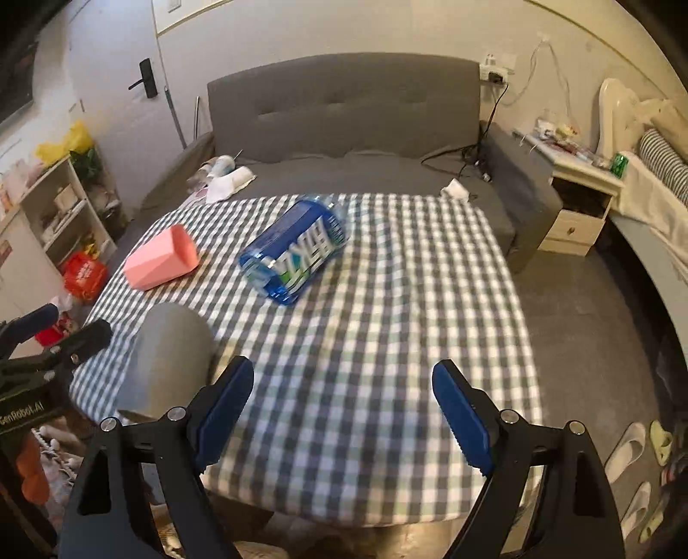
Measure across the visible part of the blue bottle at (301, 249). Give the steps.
Physical size ≈ 6.2 cm
Endpoints: (274, 222), (320, 268)
Apparent size = √((320 − 274)² + (268 − 222)²) = 65 px
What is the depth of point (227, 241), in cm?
34.0
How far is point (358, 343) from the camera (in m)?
0.224
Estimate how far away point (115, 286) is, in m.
0.307
